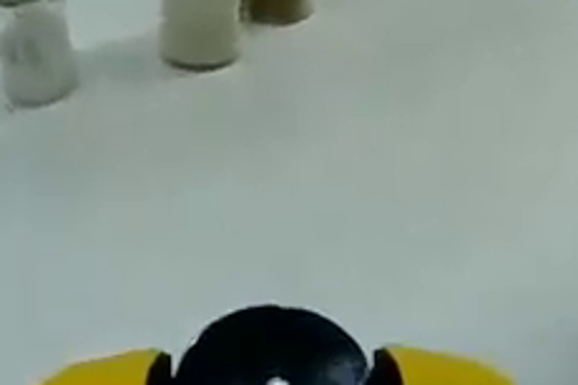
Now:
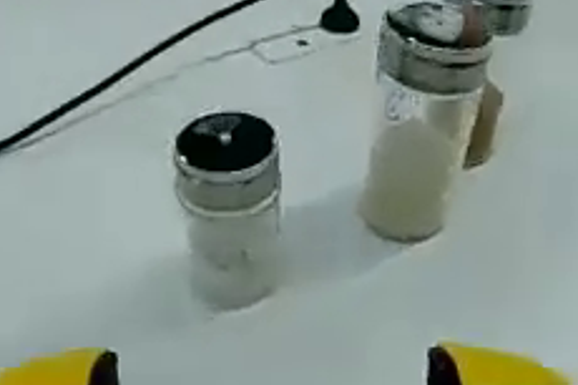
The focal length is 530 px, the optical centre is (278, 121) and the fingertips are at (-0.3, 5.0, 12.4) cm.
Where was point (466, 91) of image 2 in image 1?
out of view
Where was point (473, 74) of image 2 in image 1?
out of view
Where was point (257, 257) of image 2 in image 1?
[46, 53]
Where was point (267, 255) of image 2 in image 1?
[60, 58]
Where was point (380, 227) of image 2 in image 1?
[170, 56]
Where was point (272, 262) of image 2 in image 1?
[65, 67]
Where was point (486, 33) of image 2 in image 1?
out of view
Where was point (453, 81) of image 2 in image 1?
out of view
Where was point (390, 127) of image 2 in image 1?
out of view
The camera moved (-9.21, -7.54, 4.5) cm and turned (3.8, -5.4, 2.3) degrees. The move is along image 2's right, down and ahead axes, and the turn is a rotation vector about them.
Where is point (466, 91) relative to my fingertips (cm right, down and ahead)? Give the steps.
In image 1: out of view, so can't triangulate
Depth by eye ~ 23.0 cm
Right of the camera ~ 8.5 cm
Down from the camera ~ -1.3 cm
From the fingertips = (right, down, depth) - fingertips = (8.5, -1.3, 23.0) - (-0.3, 5.0, 12.4) = (8.8, -6.3, 10.6) cm
Between the fingers? no
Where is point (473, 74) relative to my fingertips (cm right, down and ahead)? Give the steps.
In image 1: out of view, so can't triangulate
Depth by eye ~ 22.7 cm
Right of the camera ~ 8.8 cm
Down from the camera ~ -2.1 cm
From the fingertips = (right, down, depth) - fingertips = (8.8, -2.1, 22.7) - (-0.3, 5.0, 12.4) = (9.1, -7.1, 10.3) cm
Between the fingers? no
